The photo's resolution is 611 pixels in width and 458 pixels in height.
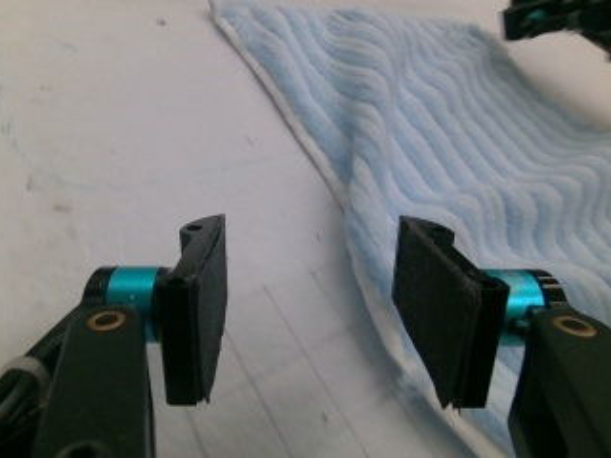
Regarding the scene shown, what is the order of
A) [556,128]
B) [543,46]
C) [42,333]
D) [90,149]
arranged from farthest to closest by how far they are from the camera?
[543,46] → [556,128] → [90,149] → [42,333]

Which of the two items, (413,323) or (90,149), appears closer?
(413,323)

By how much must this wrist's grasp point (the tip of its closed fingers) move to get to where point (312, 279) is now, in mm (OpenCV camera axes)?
(2, 11, 36)

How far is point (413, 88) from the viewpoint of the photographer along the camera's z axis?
26.1cm

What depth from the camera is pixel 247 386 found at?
0.118 m

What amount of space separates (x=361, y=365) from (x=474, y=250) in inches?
3.46

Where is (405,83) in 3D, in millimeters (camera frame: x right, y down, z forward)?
(61, -90, 260)

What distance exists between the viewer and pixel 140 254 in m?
0.132

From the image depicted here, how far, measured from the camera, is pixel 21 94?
0.157 metres

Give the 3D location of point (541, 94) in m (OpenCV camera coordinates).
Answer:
(0.176, -0.101, 0.325)

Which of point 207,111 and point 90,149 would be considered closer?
point 90,149

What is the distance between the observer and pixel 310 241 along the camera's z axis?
16.1cm

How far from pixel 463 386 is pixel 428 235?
1.27 inches

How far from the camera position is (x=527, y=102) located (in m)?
0.309

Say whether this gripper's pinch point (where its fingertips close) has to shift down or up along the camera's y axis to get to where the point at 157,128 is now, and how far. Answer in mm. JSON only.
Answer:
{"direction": "up", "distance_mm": 50}

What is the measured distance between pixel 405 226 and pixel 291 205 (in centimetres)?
7.2

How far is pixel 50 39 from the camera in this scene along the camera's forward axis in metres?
0.185

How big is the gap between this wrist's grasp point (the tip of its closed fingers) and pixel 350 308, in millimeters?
43

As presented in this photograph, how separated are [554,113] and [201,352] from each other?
327 millimetres

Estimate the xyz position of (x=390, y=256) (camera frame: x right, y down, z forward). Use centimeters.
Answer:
(3.2, 1.1, 16.4)

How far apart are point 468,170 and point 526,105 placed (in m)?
0.114

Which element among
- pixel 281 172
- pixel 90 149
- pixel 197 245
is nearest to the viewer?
pixel 197 245

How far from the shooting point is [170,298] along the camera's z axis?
0.228ft

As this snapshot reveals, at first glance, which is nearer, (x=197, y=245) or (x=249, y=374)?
(x=197, y=245)

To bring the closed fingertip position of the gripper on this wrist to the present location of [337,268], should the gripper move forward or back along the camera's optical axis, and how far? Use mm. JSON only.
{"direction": "forward", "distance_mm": 44}

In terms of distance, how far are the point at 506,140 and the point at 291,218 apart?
0.565 feet

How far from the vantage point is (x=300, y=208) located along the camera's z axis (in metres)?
0.171
